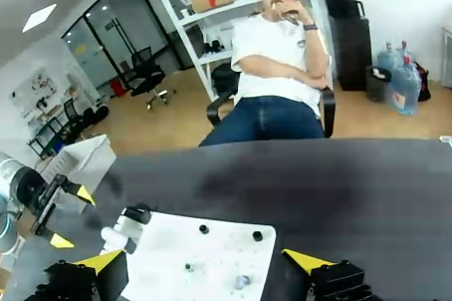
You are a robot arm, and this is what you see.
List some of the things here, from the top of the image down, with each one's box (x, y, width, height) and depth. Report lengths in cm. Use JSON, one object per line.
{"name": "black office chair", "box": [131, 48, 37, 63], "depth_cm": 258.1}
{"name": "white metal shelf", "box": [198, 50, 35, 15], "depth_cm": 167.0}
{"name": "black office chair", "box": [206, 67, 130, 72], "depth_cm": 187.1}
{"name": "black office chair", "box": [62, 100, 31, 45], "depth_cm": 287.2}

